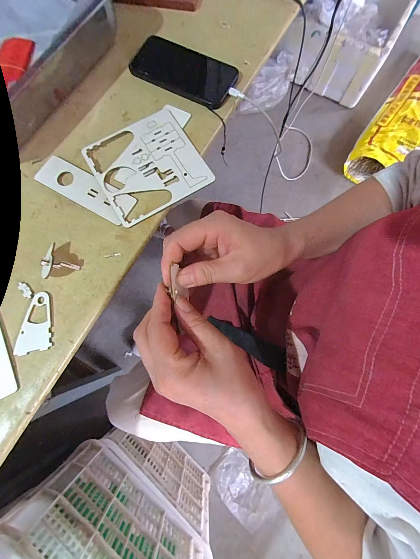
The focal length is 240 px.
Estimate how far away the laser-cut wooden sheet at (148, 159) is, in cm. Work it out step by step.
Edge pixels: (89, 167), (189, 117)
Real span parallel to the image plane: about 15.9 cm
Span in the image = sqrt((189 - 89)^2 + (167 - 117)^2) = 112 px
Distance = focal length * real span / span in the image = 240 * 15.9 / 112 = 34.1 cm
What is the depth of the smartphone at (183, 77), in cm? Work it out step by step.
Edge pixels: (135, 54), (228, 95)
Real span parallel to the image plane: about 15.7 cm
Span in the image = sqrt((228 - 135)^2 + (95 - 54)^2) = 102 px
Distance = focal length * real span / span in the image = 240 * 15.7 / 102 = 36.9 cm
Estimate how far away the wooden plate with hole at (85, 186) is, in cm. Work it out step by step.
Edge pixels: (42, 165), (129, 213)
Real span parallel to the image plane: about 13.7 cm
Span in the image = sqrt((129 - 42)^2 + (213 - 165)^2) = 99 px
Distance = focal length * real span / span in the image = 240 * 13.7 / 99 = 33.2 cm
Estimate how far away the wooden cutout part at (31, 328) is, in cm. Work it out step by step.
Edge pixels: (44, 291), (24, 356)
Real span parallel to the image plane: about 8.2 cm
Span in the image = sqrt((44 - 24)^2 + (356 - 291)^2) = 68 px
Distance = focal length * real span / span in the image = 240 * 8.2 / 68 = 28.9 cm
